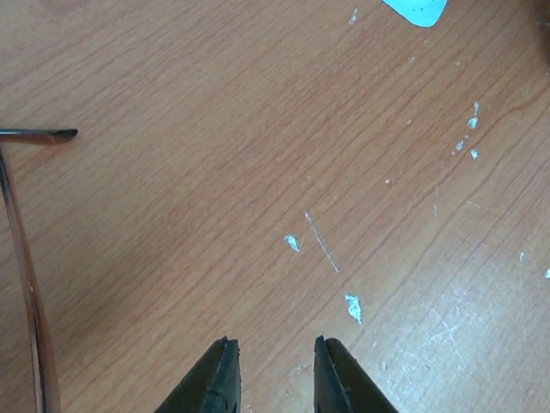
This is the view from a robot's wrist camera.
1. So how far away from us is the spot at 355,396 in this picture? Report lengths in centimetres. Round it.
Maybe 6 centimetres.
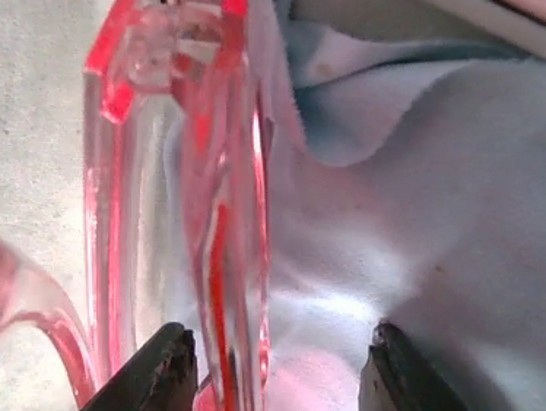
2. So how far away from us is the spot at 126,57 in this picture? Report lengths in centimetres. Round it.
Maybe 9 centimetres.
